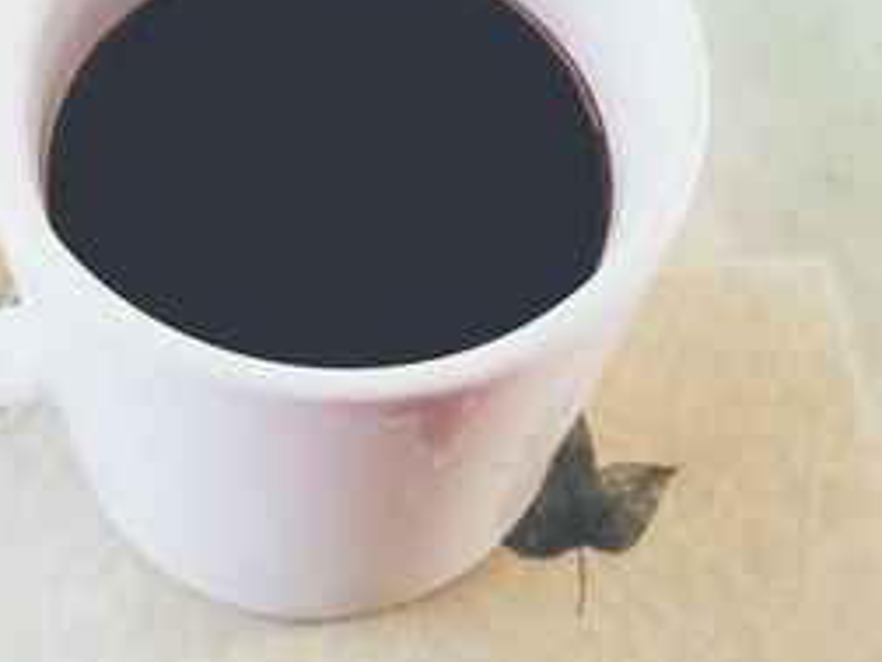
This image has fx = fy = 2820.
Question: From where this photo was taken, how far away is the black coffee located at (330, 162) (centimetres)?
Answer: ~35.6 cm

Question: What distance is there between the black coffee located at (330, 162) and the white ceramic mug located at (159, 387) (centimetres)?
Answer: ~5.4 cm

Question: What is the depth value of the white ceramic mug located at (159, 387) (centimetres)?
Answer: ~31.2 cm

